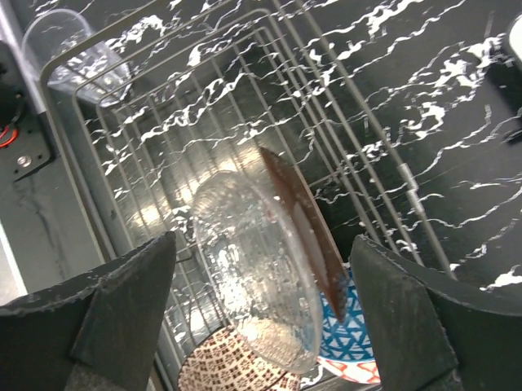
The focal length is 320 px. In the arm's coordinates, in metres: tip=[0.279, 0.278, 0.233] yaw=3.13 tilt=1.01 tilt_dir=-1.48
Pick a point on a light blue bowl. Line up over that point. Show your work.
Light blue bowl: at (345, 342)
Spot straight below the gripper: (273, 240)
Error right in the image ≈ 0.046 m
Error up in the image ≈ -0.074 m
Image right, in the arm's axes = (cos(yaw), sin(yaw)) = (cos(3.13), sin(3.13)) = (-1.000, 0.012)
Image up, in the arm's axes = (-sin(yaw), cos(yaw)) = (-0.012, -1.000)
Move = error right * image right + error up * image up = 0.046 * (-1.000, 0.012) + (-0.074) * (-0.012, -1.000) = (-0.045, 0.075) m
Goal = tip + move = (0.279, 0.278) + (-0.045, 0.075) = (0.234, 0.353) m
Length of the move = sqrt((-0.045)^2 + 0.075^2) = 0.087 m
Lined up already (within 0.02 m)? 0.087 >= 0.02, so no
